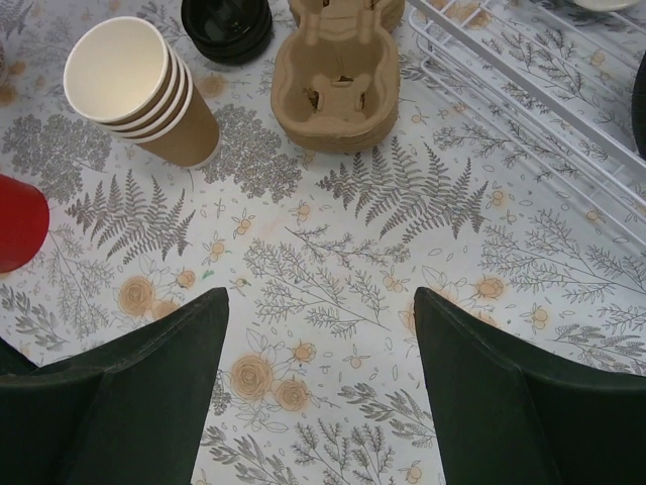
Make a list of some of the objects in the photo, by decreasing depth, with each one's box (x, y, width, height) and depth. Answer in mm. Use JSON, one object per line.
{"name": "red cup", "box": [0, 174, 49, 99], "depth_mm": 413}
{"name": "white wire dish rack", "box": [409, 0, 237, 250], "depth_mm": 365}
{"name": "brown paper cup", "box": [63, 16, 108, 111], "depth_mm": 311}

